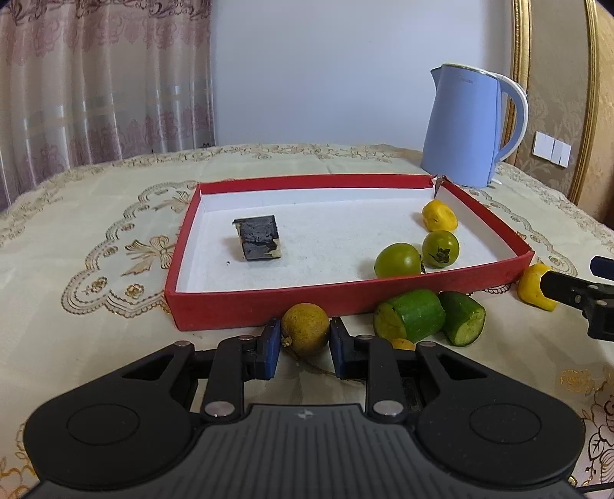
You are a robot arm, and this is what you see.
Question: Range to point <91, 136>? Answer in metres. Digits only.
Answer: 0.700

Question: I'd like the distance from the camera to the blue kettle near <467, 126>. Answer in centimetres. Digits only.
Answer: 41.4

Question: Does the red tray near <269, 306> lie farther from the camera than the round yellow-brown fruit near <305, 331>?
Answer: Yes

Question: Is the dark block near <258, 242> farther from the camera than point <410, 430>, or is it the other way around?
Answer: dark block near <258, 242>

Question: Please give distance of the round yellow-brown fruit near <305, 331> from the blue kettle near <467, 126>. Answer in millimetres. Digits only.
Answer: 481

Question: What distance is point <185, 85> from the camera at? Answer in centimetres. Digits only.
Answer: 100.9

